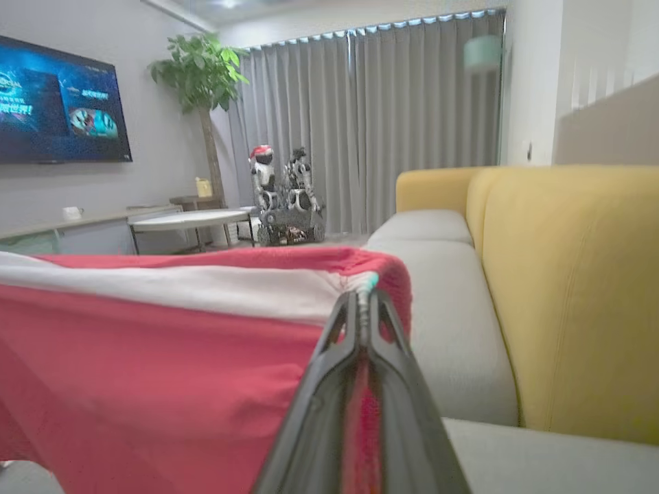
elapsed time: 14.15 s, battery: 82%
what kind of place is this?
a living room

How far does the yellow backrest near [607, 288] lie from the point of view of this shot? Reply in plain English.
In camera coordinates, the yellow backrest near [607, 288] has a depth of 0.41 m.

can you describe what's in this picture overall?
a dark gripper is holding a piece of red and white fabric in front of a sofa with light grey seats and a yellow back. behind it there's a tv on the left wall, a tall leafy plant, a low white table and closed grey curtains. a couple of robot-looking figures stand near the curtains, one with a red and white hat.

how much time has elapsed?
14.15 s

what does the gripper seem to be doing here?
it seems to be picking up or moving a piece of red and white cloth by the sofa.

